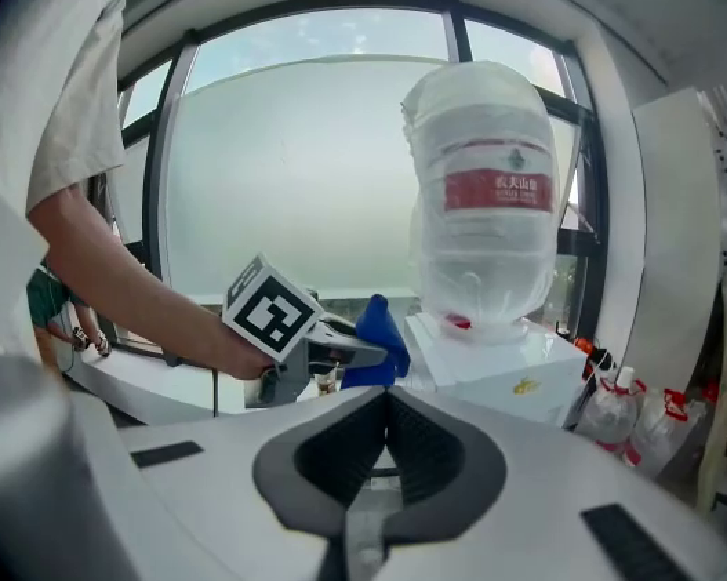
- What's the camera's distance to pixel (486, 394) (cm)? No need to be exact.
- 25 centimeters.
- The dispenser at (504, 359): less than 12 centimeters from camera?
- no
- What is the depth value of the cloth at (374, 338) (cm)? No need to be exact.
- Close to 27 centimeters.
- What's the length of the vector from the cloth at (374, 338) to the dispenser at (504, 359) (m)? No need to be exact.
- Roughly 0.21 meters.
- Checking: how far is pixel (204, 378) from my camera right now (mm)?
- I'd estimate 976 millimeters.
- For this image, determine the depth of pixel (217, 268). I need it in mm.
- Roughly 1003 millimeters from the viewpoint.
